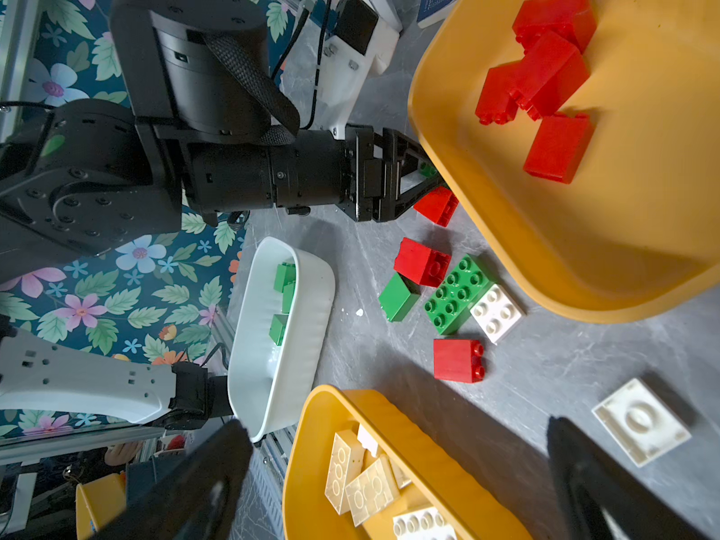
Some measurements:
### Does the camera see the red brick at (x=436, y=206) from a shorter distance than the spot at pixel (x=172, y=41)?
No

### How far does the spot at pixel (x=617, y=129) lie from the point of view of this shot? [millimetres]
185 millimetres

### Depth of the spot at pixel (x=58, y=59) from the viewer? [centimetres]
60.2 centimetres

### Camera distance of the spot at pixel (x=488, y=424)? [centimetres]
23.3 centimetres

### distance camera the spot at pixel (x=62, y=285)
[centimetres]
69.3 centimetres

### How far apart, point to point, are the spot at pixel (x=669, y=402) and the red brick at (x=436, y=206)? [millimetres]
207 millimetres

